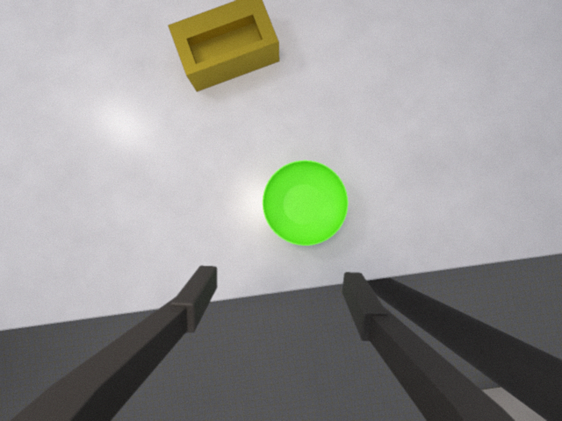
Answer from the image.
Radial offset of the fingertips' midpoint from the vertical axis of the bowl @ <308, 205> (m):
0.065
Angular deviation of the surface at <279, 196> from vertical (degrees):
65
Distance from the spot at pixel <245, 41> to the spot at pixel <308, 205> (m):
0.225
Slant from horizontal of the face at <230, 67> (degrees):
90
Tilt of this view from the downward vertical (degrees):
4
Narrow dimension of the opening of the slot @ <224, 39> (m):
0.035
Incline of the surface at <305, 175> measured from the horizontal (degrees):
29
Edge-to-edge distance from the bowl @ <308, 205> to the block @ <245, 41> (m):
0.143
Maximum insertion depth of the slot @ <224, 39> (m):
0.013
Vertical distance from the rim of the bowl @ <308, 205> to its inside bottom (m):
0.025
